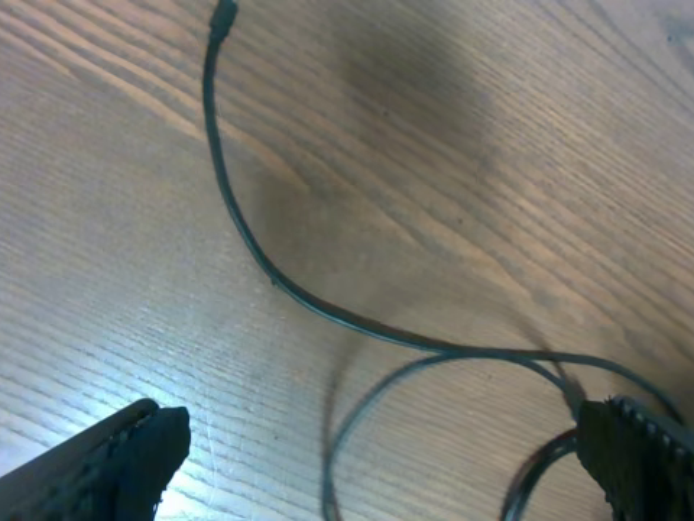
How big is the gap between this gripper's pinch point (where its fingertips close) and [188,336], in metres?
0.189

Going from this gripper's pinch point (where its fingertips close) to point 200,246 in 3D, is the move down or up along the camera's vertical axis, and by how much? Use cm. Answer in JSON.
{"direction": "up", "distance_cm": 4.1}

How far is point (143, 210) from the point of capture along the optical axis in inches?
10.26

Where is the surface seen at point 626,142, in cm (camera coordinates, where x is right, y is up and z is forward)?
(20.7, 8.7, 33.0)

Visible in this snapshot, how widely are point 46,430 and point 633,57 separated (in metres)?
0.447

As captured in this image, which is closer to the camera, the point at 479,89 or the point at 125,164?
the point at 125,164

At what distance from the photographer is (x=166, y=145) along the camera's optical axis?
26.5 centimetres

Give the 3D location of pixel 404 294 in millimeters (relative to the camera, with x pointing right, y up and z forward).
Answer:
(35, -21, 287)

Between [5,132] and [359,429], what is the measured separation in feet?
0.803

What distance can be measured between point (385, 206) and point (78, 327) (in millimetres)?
178

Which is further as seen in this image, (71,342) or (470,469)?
(470,469)

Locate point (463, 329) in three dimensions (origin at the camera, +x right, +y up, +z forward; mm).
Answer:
(74, -43, 293)

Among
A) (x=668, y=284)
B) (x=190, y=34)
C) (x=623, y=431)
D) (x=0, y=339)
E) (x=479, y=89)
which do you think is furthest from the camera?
(x=668, y=284)

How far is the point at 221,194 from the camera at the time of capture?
0.269 m

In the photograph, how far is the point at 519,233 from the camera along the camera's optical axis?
0.306 metres

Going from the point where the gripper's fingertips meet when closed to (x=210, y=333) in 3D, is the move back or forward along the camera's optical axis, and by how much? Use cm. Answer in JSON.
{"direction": "forward", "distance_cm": 16.8}

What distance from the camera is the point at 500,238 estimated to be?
0.993 feet

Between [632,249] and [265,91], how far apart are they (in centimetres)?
27.4

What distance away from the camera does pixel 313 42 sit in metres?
0.287

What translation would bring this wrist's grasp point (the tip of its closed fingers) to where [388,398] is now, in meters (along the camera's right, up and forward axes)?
(0.018, -0.049, 0.185)

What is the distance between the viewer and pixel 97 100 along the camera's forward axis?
0.260 m

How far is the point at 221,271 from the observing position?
0.874 ft

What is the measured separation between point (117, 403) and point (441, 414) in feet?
0.595

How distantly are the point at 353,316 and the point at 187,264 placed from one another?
0.319ft

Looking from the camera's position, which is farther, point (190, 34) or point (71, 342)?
point (190, 34)

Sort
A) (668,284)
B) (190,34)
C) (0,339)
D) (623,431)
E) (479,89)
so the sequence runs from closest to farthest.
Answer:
1. (623,431)
2. (0,339)
3. (190,34)
4. (479,89)
5. (668,284)

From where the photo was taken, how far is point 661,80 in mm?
341
